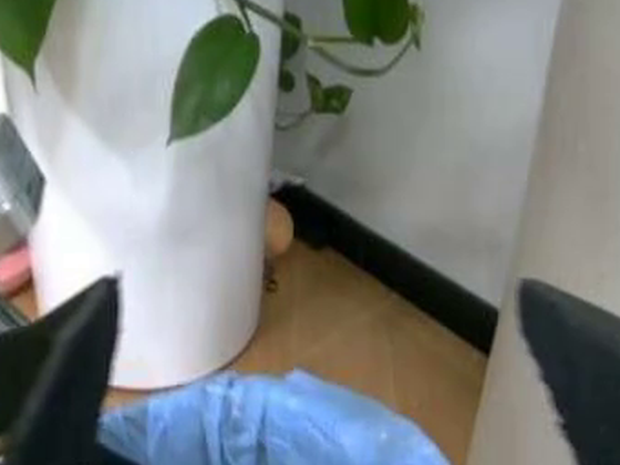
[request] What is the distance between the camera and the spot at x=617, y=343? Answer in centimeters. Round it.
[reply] 10
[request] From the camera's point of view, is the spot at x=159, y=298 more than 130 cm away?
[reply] no
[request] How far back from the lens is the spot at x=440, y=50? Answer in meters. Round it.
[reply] 0.88
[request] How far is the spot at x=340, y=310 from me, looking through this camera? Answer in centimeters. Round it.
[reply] 95
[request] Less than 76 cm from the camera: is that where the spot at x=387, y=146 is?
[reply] no
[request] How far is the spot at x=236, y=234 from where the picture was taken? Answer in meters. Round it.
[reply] 0.75
